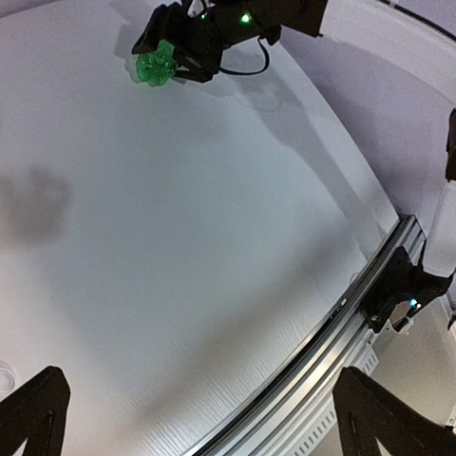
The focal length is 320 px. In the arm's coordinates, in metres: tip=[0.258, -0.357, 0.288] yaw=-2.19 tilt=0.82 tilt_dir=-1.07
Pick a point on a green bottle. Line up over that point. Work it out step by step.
Green bottle: at (157, 66)
Going straight down, the gripper lands at: (95, 334)
Offset right in the picture: about 0.041 m
Offset up in the picture: about 0.351 m
Picture right, in the arm's axes = (cos(yaw), sin(yaw)) = (cos(-2.19), sin(-2.19)) = (-0.580, -0.814)
Picture up, in the arm's axes = (-sin(yaw), cos(yaw)) = (0.814, -0.580)
Move = offset right * picture right + offset up * picture up = 0.041 * (-0.580, -0.814) + 0.351 * (0.814, -0.580) = (0.262, -0.237) m
New position = tip + move = (0.258, -0.357) + (0.262, -0.237) = (0.520, -0.594) m
Length of the move = sqrt(0.262^2 + (-0.237)^2) = 0.353 m
Lined up to begin with (within 0.02 m)? 0.353 >= 0.02, so no
